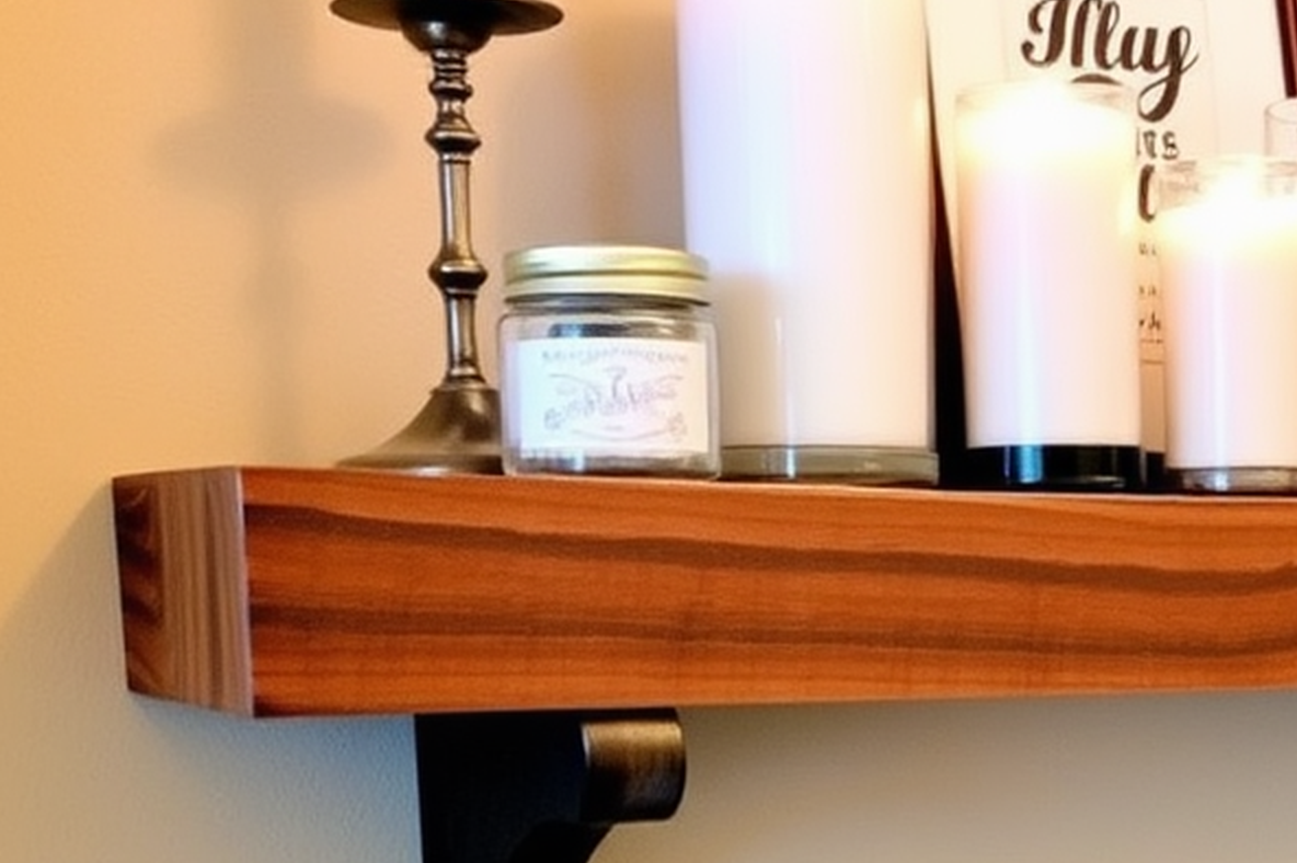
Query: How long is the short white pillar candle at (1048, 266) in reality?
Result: Roughly 4 inches
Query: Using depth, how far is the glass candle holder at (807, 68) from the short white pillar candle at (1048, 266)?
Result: Roughly 4 inches
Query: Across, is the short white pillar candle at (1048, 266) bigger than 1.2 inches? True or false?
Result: True
